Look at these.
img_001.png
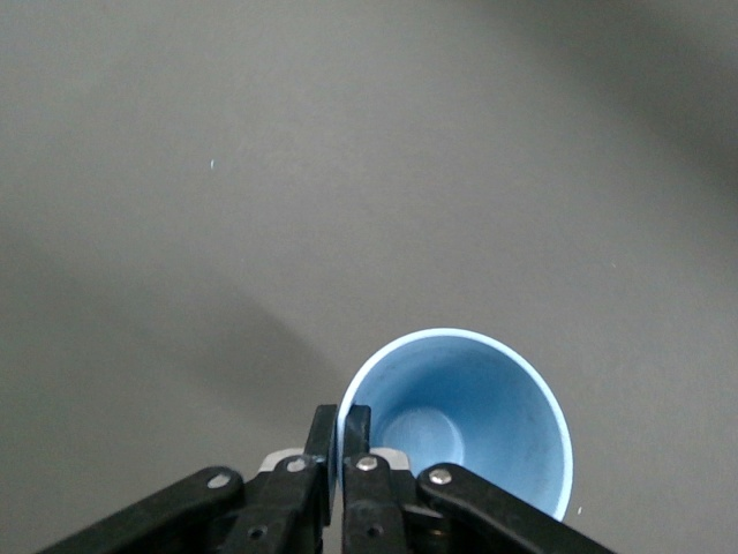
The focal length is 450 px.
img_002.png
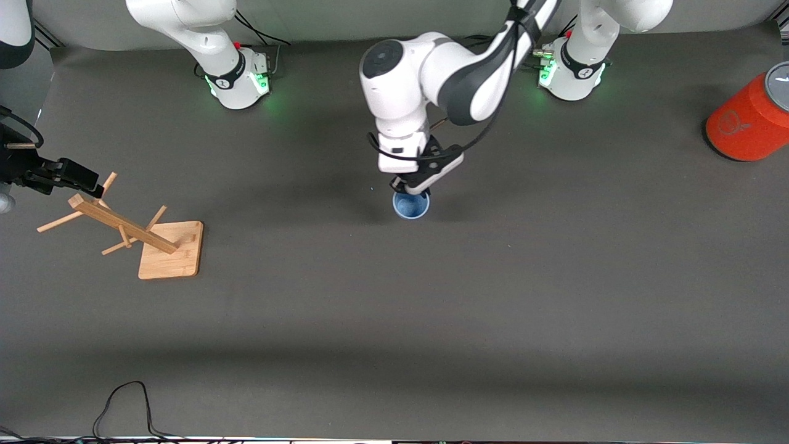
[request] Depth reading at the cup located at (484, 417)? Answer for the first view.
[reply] 19.5 cm
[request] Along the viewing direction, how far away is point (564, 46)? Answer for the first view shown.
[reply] 40.6 cm
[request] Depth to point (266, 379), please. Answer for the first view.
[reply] 37.9 cm
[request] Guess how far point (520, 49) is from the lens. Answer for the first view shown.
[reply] 40.7 cm
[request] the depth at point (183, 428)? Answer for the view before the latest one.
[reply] 37.6 cm
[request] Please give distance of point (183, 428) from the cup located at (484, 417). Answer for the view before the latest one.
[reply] 28.4 cm
